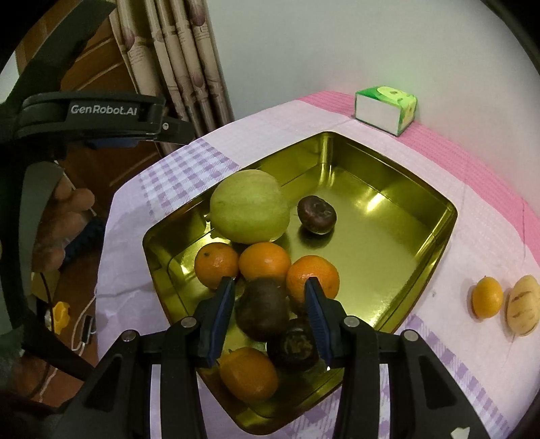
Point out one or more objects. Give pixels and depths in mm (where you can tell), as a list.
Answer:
- dark purple fruit (261,310)
- green tissue box (386,109): 273 mm
- pale yellow striped fruit (522,305)
- large pale green fruit (250,206): 147 mm
- gold-coloured tin (398,203): 197 mm

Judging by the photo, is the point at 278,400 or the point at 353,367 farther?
the point at 278,400

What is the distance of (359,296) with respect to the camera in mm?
152

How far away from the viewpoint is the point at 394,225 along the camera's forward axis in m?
0.186

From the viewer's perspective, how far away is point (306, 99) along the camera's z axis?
1.392 ft

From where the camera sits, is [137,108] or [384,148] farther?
[384,148]

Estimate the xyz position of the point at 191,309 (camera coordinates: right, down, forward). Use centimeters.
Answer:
(-6.7, 6.8, 16.2)

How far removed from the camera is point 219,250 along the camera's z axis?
159 mm

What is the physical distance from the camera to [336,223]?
0.647ft

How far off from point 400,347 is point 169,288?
0.540 ft

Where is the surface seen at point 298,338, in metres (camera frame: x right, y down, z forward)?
(0.019, 0.069, 0.119)

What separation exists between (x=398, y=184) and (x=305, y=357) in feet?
0.602

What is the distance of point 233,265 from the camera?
0.518 ft

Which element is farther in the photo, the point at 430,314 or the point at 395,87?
the point at 395,87

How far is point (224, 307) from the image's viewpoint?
90 mm

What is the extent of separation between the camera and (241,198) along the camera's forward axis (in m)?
0.148

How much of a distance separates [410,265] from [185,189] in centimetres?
27.9

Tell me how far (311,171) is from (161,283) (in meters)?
0.203
